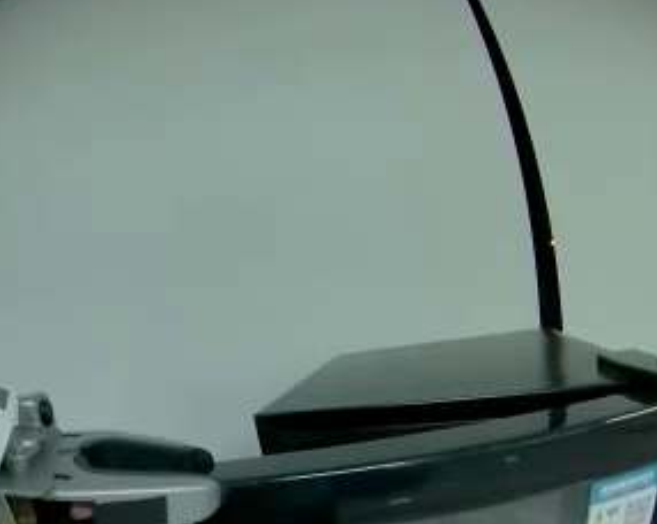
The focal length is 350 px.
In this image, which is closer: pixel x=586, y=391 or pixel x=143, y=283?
pixel x=586, y=391
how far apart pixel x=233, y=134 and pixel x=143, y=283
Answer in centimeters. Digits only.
45.4
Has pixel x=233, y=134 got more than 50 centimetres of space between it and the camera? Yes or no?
yes
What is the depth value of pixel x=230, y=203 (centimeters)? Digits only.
89.6
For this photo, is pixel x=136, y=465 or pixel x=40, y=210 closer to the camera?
pixel x=136, y=465
